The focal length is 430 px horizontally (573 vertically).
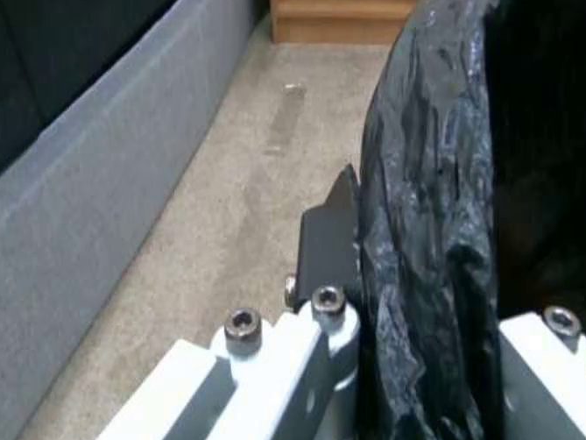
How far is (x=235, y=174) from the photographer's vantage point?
2.510 feet

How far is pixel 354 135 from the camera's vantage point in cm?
81.4

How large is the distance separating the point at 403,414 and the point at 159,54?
2.201 ft

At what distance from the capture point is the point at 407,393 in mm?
90

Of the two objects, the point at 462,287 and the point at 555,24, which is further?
the point at 555,24

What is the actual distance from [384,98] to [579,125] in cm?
11.1

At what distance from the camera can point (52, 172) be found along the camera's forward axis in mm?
492

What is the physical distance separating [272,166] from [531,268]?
59.7 centimetres

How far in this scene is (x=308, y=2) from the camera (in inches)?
43.55

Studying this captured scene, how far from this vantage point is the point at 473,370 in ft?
0.293

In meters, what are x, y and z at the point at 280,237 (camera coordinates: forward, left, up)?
(0.654, 0.016, -0.020)

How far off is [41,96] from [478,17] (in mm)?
529

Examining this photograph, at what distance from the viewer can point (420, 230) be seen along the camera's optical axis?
0.313 ft

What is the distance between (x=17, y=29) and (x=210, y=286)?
312mm

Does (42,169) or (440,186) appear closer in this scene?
(440,186)

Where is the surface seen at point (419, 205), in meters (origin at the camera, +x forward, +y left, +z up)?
(0.098, -0.030, 0.003)

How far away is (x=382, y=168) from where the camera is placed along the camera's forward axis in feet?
0.355

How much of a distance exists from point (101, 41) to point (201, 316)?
315mm

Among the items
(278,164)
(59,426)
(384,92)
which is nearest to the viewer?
(384,92)

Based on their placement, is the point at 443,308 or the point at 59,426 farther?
the point at 59,426

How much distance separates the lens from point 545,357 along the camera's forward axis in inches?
3.13

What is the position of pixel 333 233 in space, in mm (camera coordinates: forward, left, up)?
(127, -12, -3)

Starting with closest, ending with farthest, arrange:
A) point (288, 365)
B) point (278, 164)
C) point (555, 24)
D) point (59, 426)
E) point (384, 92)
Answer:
point (288, 365)
point (384, 92)
point (555, 24)
point (59, 426)
point (278, 164)
